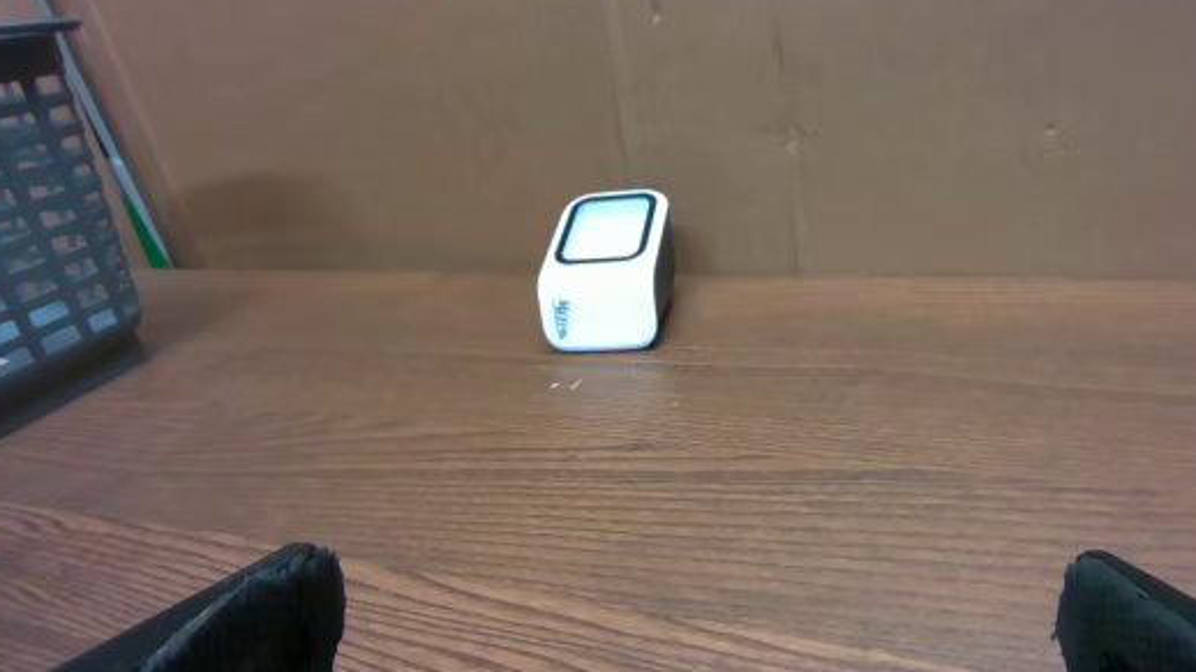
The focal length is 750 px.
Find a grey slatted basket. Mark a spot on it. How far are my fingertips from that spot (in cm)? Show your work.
Where the fingertips would meet: at (703, 585), depth ≈ 9.5 cm
Grey slatted basket: at (56, 310), depth ≈ 58.1 cm
Ahead = object depth − fingertip depth = 58.1 − 9.5 = 48.6 cm
Right of the fingertips ≈ -50.8 cm
Down from the fingertips ≈ -3.5 cm
Distance = √(ahead² + right² + down²) = √(48.6² + (-50.8)² + (-3.5)²) = 70.4 cm
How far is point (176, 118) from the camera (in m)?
0.84
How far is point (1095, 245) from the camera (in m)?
0.56
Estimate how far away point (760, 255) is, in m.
0.66
